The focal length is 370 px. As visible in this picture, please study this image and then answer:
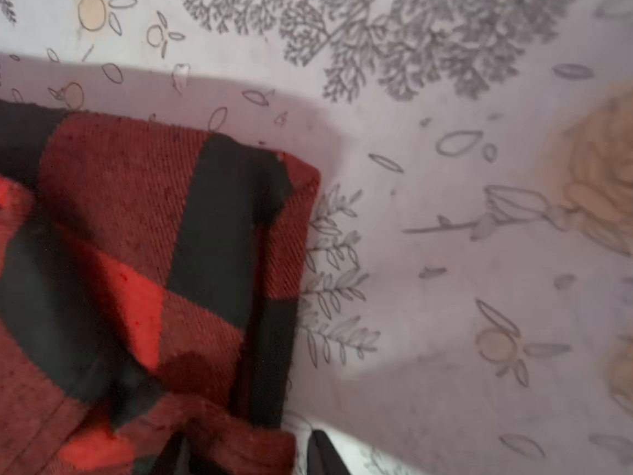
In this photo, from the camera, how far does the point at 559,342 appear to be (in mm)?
91

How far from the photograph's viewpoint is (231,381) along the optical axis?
3.47 inches

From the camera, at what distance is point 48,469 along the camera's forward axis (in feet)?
0.253

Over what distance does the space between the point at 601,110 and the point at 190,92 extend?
3.62 inches

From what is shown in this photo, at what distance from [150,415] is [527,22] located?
111 mm

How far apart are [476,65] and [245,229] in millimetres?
58

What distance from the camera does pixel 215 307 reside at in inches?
3.19

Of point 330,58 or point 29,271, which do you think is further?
point 330,58

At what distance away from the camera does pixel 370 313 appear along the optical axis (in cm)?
9.9

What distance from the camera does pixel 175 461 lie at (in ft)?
0.250

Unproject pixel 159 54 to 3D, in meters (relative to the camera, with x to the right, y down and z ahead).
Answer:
(-0.046, -0.049, 0.101)

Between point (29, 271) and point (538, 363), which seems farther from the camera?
point (538, 363)

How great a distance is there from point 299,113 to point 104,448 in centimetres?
8.9

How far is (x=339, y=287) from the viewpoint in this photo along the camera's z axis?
10.0 centimetres

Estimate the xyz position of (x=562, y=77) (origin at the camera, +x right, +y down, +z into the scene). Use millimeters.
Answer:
(47, -29, 84)

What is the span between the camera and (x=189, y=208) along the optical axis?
7.7 centimetres

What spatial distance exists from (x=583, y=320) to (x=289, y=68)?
8.4 cm

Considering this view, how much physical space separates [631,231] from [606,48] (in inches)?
1.30

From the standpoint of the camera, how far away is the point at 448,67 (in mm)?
87

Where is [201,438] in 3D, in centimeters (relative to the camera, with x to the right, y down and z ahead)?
(-2.7, 4.4, 8.3)

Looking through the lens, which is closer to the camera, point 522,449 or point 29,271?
point 29,271
